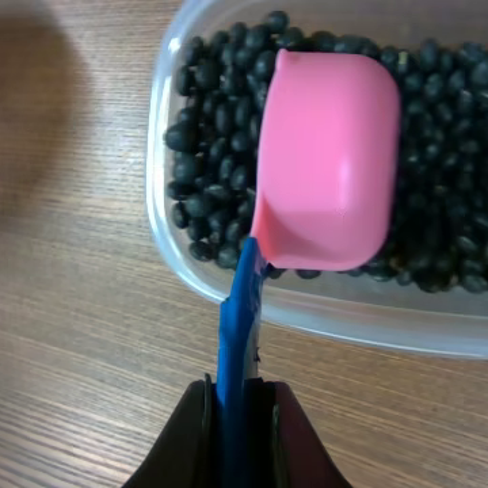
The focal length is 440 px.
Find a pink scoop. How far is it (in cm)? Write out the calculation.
Pixel: (302, 133)
Edges: (259, 156), (394, 168)
Size in pixels = √((394 − 259)² + (168 − 156)²) = 136 px
Real size ≈ 3.9 cm
Depth = focal length × real size ÷ size in pixels = 440 × 3.9 ÷ 136 = 12.6 cm
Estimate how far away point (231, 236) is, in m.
0.152
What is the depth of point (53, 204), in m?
0.263
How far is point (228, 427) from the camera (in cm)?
7.6
